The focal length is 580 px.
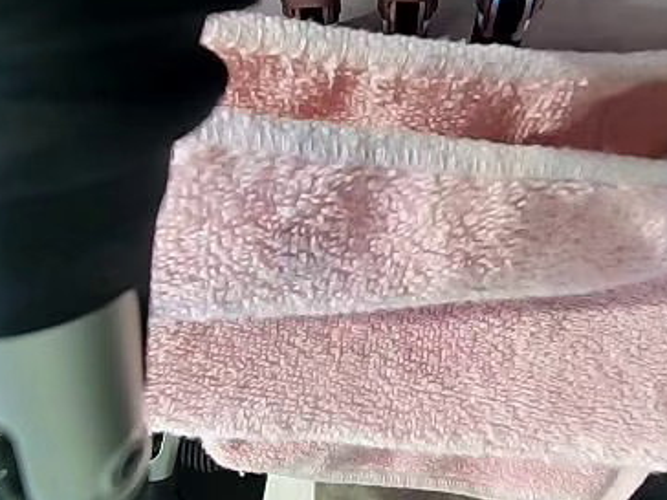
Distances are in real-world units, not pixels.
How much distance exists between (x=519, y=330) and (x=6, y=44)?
0.484ft

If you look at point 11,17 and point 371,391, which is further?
point 371,391

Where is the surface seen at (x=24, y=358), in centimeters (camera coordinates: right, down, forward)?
(-3.4, 1.2, 6.6)

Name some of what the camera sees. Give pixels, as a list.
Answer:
- towel [530, 288]

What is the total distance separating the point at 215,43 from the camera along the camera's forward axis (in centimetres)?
11.0

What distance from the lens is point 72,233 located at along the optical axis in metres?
0.061

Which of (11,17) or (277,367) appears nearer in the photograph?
(11,17)

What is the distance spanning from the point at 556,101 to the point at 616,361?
0.282ft

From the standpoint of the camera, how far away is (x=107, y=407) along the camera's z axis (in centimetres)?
7.7

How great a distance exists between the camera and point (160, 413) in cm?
15.6

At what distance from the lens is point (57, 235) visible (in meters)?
0.060

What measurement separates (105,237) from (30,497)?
0.038m

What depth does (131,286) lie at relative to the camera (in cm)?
7.2

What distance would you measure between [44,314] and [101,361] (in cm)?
1.1

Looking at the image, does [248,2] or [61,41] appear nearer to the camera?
[61,41]

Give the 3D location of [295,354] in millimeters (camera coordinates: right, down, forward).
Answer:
(-10, 27, 155)

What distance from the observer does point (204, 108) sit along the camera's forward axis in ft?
0.221

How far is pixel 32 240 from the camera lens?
5.9cm
